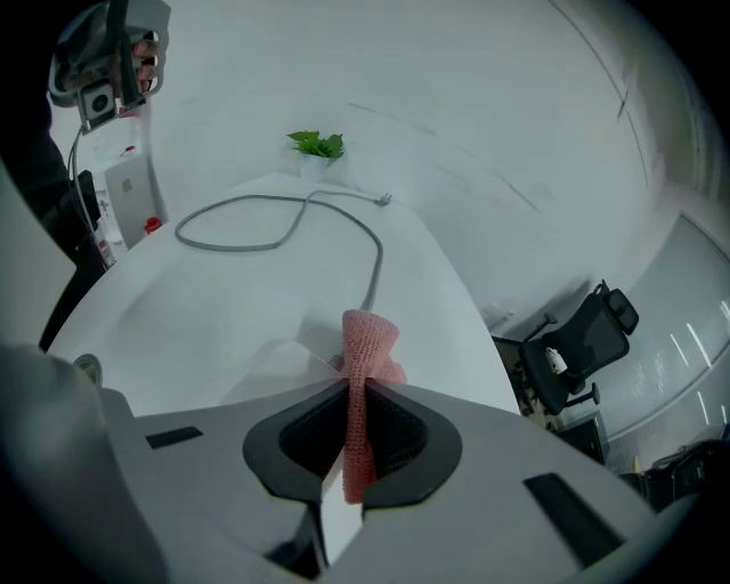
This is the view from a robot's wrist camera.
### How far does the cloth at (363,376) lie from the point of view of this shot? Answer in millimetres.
104 millimetres.

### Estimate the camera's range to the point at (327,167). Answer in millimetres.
536 millimetres.

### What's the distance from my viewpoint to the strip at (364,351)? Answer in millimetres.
112 millimetres.

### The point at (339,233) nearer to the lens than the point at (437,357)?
Nope.

